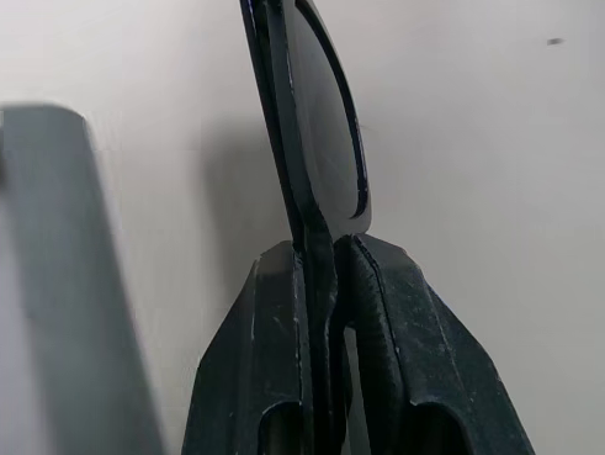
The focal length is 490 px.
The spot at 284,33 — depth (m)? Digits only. 0.085
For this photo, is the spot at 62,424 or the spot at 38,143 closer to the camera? spot at 62,424
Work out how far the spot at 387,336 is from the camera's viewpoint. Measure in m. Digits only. 0.067
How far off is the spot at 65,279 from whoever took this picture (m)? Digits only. 0.104
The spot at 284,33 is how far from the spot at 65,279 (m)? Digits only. 0.069
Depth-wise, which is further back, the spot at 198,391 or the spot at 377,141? spot at 377,141
